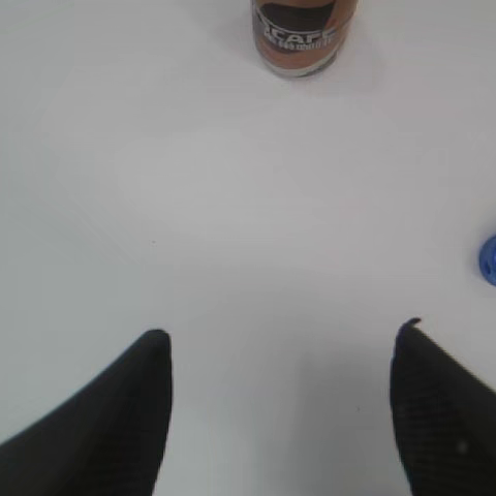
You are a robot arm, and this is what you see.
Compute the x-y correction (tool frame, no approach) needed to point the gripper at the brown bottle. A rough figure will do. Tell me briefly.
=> Roughly 1 centimeter right and 7 centimeters up.
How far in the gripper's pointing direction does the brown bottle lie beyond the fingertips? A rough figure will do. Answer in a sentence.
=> The brown bottle is 18 centimeters ahead.
